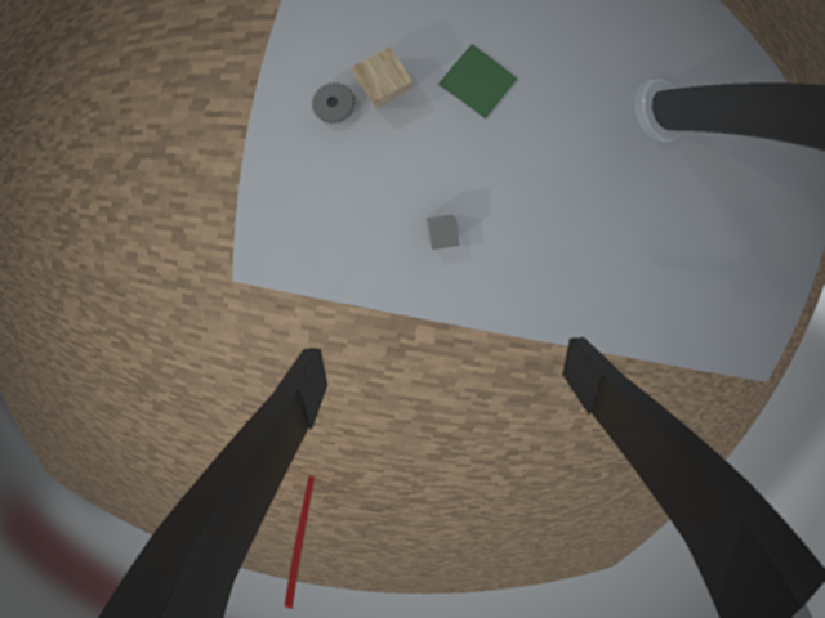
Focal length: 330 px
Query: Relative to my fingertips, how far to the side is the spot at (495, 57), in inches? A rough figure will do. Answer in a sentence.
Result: The lateral offset of the spot at (495, 57) from the gripper fingertips is 3 inches right.
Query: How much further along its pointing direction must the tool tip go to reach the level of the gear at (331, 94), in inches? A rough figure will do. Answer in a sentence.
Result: In the pointing direction, the distance still to close between the jaws and the gear at (331, 94) is 11 inches.
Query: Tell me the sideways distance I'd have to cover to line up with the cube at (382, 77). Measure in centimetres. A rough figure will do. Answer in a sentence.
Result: Measured sideways from the fingers, the position of the cube at (382, 77) is 4 centimetres left.
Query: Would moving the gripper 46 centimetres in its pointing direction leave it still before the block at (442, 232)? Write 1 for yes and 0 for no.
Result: 0
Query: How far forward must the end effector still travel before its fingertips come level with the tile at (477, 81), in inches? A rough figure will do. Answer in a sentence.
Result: Ignoring sideways offset, the tile at (477, 81) is ahead of the fingertips along the gripper's axis by 11 inches.
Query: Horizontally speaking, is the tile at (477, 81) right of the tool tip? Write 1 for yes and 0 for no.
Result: 1
